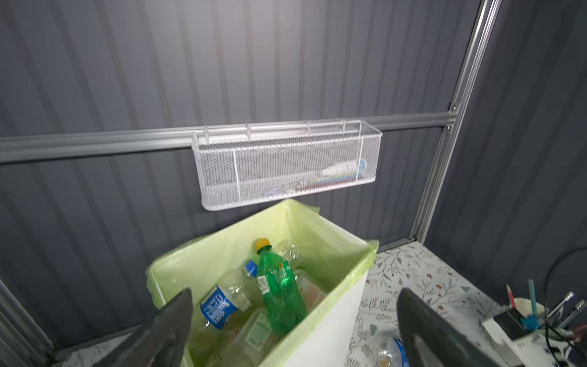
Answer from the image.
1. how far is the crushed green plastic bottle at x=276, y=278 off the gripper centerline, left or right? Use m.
Maybe 0.028 metres left.
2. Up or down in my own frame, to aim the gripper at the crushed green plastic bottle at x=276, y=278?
It's down in the gripper's frame.
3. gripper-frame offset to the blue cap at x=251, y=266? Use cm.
It's 8.1 centimetres left, 23.7 centimetres down and 24.0 centimetres forward in the gripper's frame.
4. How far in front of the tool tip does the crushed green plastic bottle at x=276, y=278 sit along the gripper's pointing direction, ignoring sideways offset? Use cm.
Around 19.3 centimetres to go.
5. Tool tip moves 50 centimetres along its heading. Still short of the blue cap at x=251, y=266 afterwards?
nope
